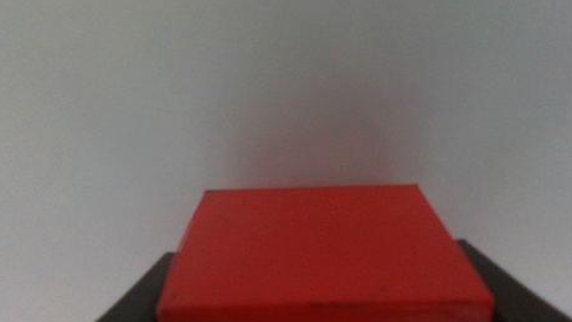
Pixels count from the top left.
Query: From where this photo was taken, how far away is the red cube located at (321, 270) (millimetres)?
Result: ~95 millimetres
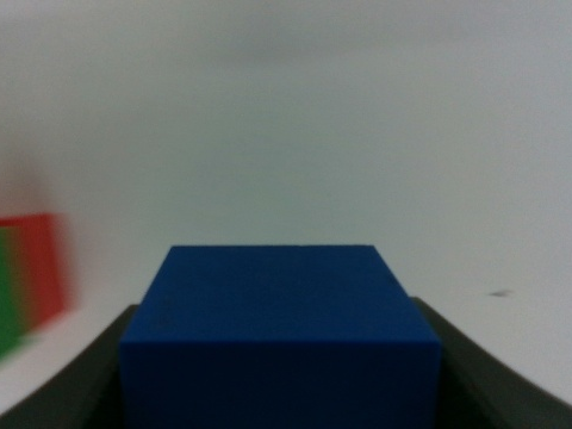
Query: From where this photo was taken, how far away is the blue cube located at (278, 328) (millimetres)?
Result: ~101 millimetres
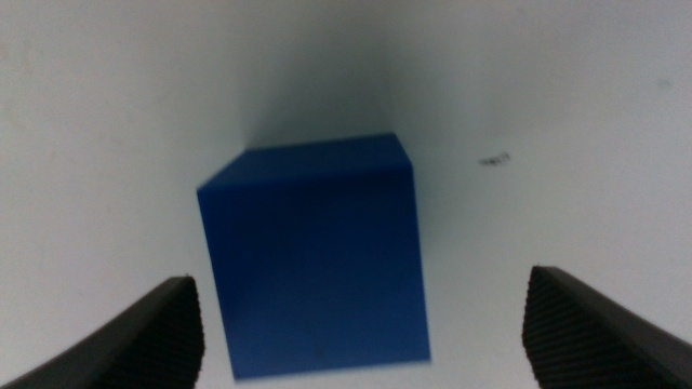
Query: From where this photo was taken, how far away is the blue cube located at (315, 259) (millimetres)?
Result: ~123 millimetres
